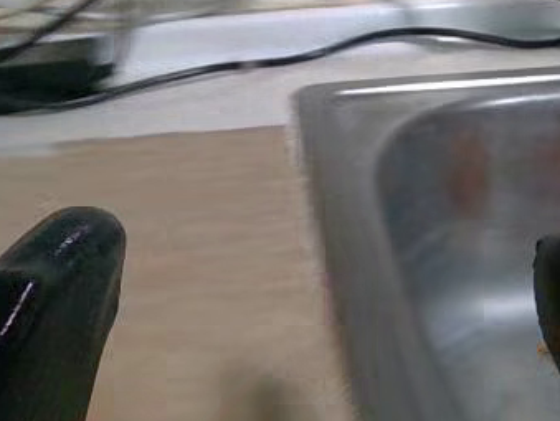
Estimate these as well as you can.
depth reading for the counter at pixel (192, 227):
0.320 m
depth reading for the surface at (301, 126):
0.408 m
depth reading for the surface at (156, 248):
0.304 m
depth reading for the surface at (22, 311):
0.071 m
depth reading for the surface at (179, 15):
0.500 m
